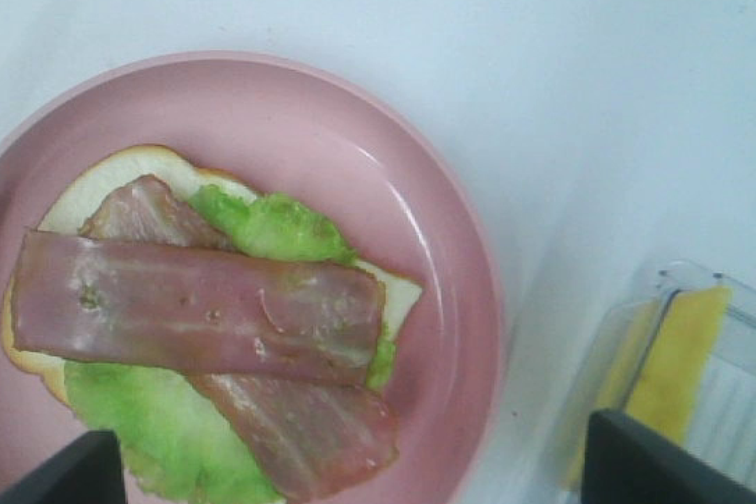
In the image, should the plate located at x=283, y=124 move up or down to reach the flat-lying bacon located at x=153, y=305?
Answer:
down
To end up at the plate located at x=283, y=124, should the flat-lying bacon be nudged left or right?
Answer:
right
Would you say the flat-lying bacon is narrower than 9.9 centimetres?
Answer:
Yes
